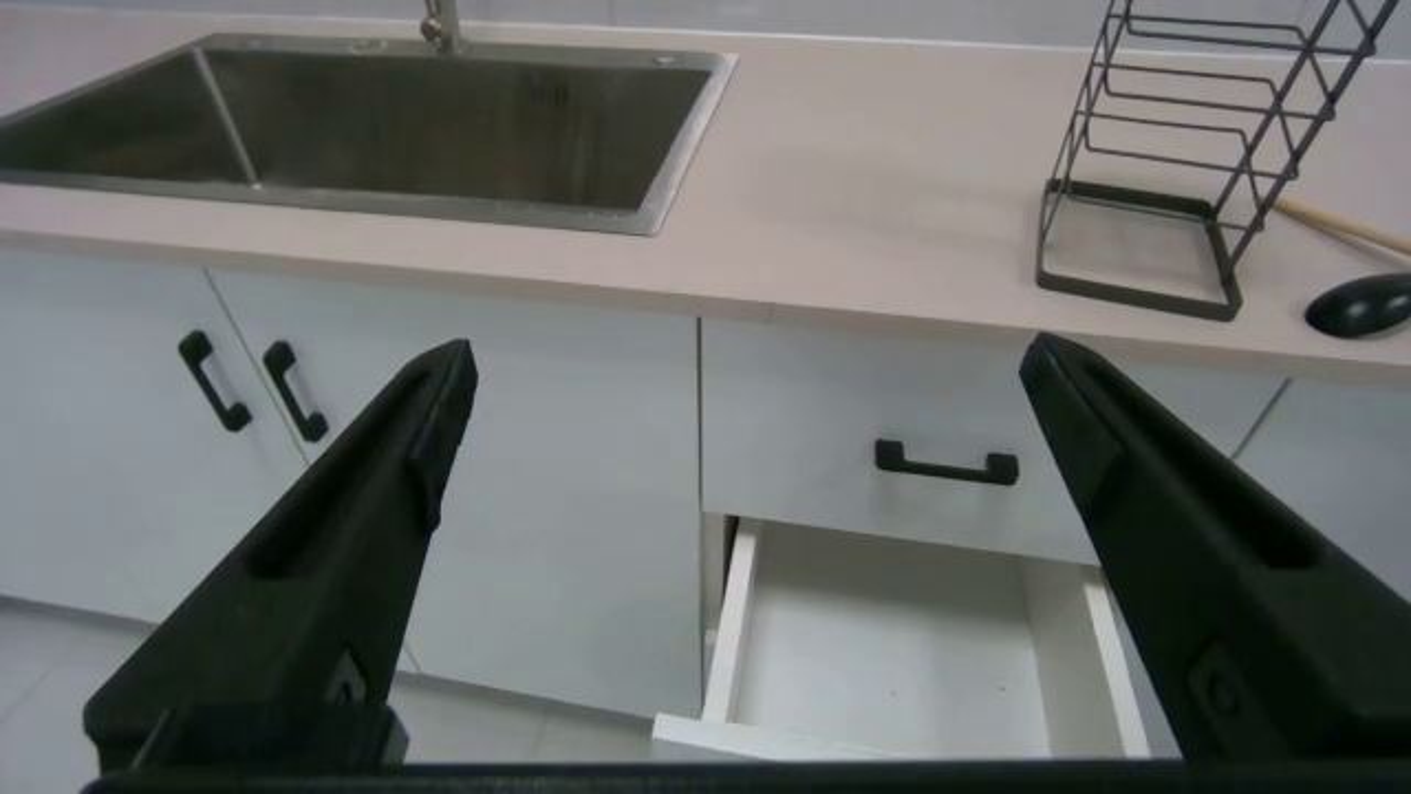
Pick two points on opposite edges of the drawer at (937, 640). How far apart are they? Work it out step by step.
Actual size ≈ 32.7 cm
Edge pixels: (717, 640), (1118, 640)
Apparent size = 1118 − 717 = 401 px
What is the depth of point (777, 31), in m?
0.91
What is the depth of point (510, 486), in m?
0.66
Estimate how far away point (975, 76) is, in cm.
79.5
